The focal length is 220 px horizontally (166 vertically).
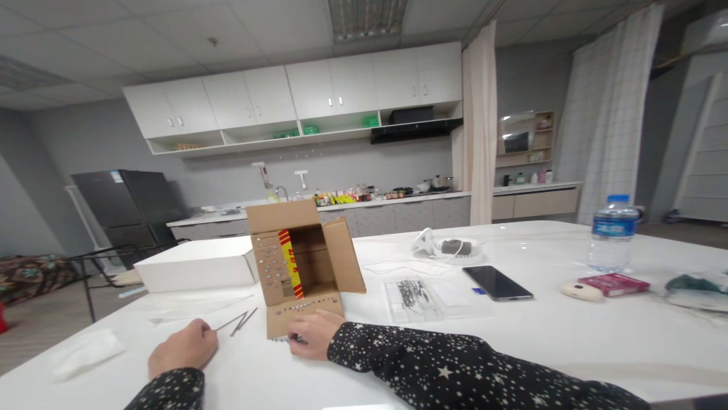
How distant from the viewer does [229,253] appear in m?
0.625

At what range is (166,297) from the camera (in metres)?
0.618

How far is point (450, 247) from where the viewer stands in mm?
645

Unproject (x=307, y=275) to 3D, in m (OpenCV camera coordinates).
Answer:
(-0.151, 0.251, 0.564)

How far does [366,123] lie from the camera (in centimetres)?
250.6

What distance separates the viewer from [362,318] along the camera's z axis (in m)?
0.408

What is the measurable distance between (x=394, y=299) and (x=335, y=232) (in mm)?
241

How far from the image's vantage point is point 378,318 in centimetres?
40.5

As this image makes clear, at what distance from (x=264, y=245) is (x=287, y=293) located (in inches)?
5.62

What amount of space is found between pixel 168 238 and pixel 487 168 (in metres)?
3.718

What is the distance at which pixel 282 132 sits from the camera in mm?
2675

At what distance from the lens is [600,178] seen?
2451 mm

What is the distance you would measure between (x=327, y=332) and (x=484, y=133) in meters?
2.334

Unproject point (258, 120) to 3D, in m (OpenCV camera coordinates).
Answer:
(-1.057, -1.101, 2.365)

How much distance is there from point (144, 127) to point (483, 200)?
360.5 centimetres

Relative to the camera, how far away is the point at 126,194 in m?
2.422

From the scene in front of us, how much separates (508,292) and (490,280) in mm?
55

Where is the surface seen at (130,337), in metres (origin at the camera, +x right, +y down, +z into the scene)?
(-0.501, 0.376, 0.415)
